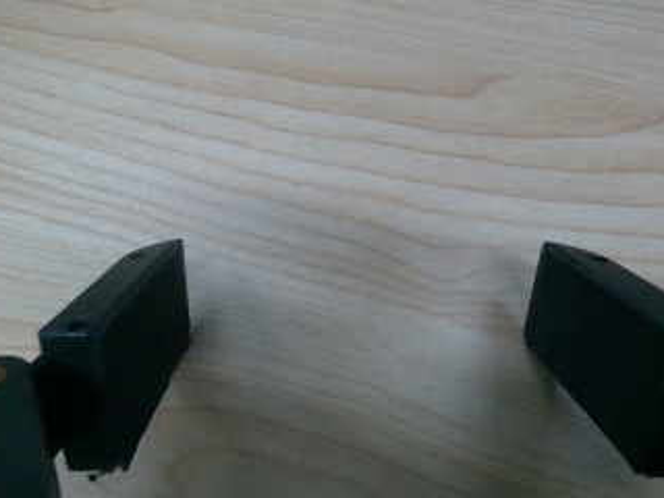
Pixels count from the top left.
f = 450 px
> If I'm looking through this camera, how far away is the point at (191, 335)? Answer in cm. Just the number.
10.4
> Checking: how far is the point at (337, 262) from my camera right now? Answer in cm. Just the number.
11.2
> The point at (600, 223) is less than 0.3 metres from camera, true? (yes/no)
yes
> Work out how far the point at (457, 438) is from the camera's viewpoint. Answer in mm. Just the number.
95
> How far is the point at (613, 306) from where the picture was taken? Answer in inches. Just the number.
2.8
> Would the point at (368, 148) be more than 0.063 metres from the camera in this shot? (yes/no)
yes
